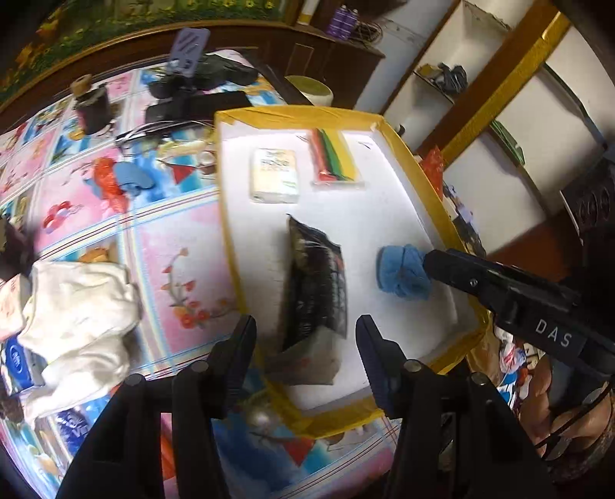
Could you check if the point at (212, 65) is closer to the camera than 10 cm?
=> no
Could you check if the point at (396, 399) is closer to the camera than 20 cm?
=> yes
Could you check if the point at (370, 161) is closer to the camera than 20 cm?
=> no
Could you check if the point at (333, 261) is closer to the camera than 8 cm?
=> no
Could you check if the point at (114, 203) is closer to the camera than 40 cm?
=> yes
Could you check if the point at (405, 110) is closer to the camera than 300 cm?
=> yes
